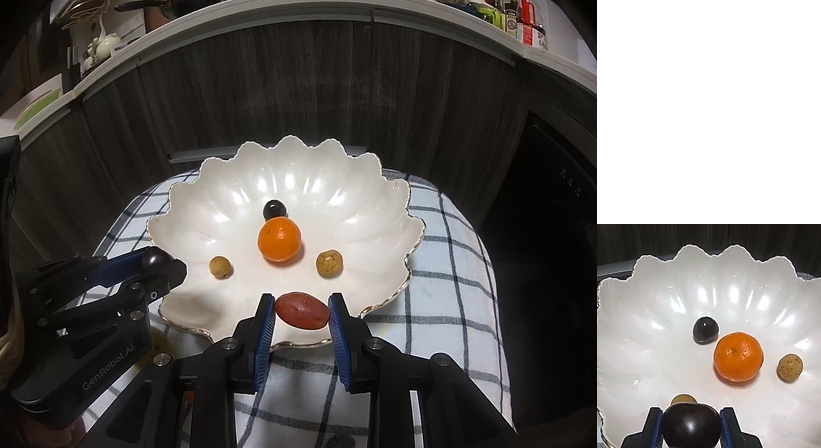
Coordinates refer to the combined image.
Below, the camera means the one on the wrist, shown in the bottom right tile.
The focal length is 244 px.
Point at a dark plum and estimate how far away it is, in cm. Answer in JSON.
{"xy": [692, 430], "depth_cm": 10.5}
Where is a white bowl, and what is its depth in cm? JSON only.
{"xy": [773, 305], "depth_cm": 29.1}
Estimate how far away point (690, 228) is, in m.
0.476
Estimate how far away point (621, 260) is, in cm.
49.9
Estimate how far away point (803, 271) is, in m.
0.613
